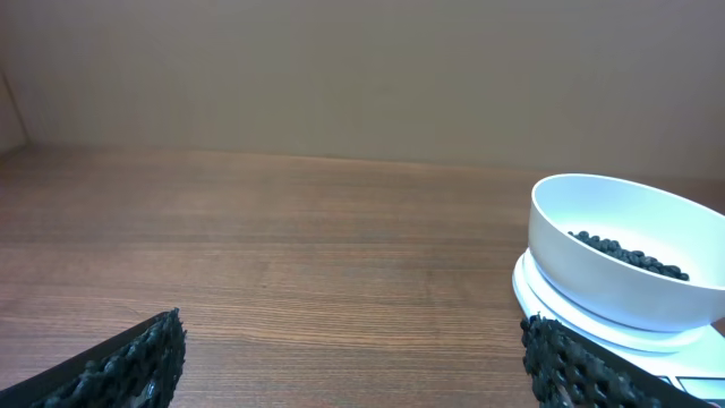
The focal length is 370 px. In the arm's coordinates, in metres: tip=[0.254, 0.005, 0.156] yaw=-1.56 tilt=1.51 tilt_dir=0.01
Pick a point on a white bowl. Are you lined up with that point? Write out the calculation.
White bowl: pixel (629, 266)
Where the gripper would land if lowered vertically: below the image
Gap right in the image ≈ 0.177 m
Gap up in the image ≈ 0.120 m
Image right, in the arm's axes = (cos(yaw), sin(yaw)) = (cos(-1.56), sin(-1.56)) = (0.011, -1.000)
Image up, in the arm's axes = (-sin(yaw), cos(yaw)) = (1.000, 0.011)
Move = gap right * image right + gap up * image up = 0.177 * (0.011, -1.000) + 0.120 * (1.000, 0.011) = (0.122, -0.176) m
Goal = tip + move = (0.254, 0.005) + (0.122, -0.176) = (0.376, -0.171) m
Distance to move = sqrt(0.122^2 + (-0.176)^2) = 0.214 m
Lined up (within 0.02 m)? 0.214 >= 0.02, so no
